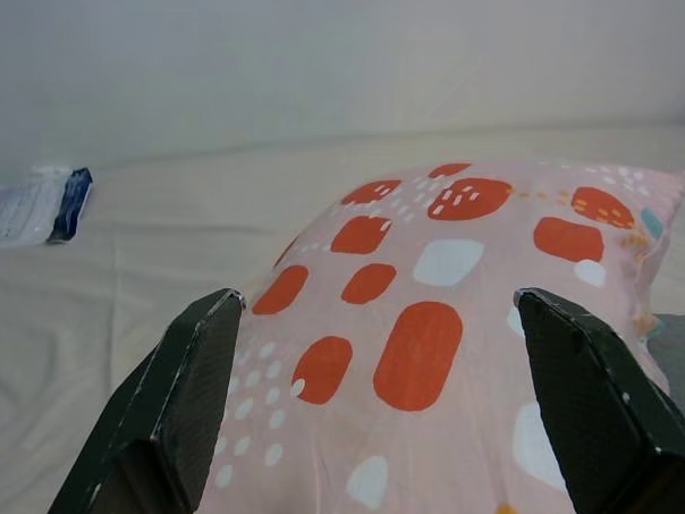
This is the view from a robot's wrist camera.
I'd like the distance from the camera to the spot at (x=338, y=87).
The estimated depth of the spot at (x=338, y=87) from the camera is 87.4 cm.
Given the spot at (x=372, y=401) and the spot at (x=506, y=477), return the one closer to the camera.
In the comparison between the spot at (x=372, y=401) and the spot at (x=506, y=477), the closer to the camera is the spot at (x=506, y=477).
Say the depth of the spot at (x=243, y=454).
In camera coordinates, the spot at (x=243, y=454) has a depth of 28.7 cm.
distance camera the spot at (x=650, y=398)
Looking through the camera, the spot at (x=650, y=398) is about 7.1 cm away.
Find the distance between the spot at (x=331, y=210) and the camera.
The range from the camera to the spot at (x=331, y=210) is 49.2 cm.
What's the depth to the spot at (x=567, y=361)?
The spot at (x=567, y=361) is at a depth of 8.7 cm.
